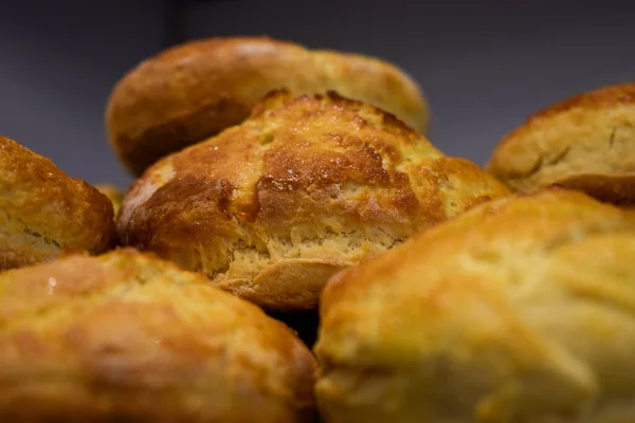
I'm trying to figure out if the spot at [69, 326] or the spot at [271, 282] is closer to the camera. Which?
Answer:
The spot at [69, 326].
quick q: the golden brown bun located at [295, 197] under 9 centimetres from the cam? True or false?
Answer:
False.
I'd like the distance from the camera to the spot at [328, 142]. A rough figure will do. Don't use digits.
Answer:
Twenty centimetres.
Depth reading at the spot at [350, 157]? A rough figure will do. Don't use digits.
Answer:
Twenty centimetres.
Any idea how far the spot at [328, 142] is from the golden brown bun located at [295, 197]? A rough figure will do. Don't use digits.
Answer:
Two centimetres.
